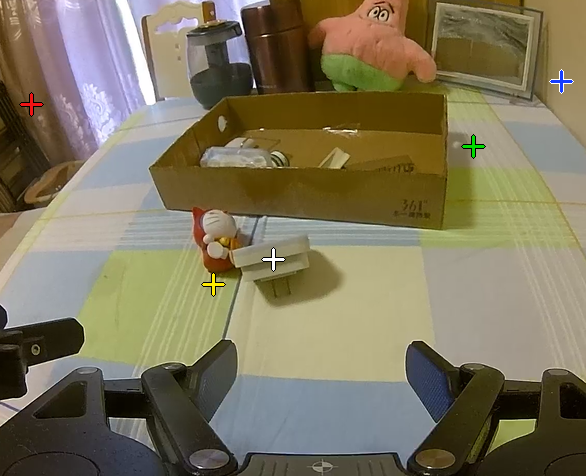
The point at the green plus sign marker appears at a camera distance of 18.8 inches.
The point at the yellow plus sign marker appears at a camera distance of 14.3 inches.
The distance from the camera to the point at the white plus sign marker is 12.1 inches.
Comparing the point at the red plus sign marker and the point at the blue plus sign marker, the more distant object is the point at the red plus sign marker.
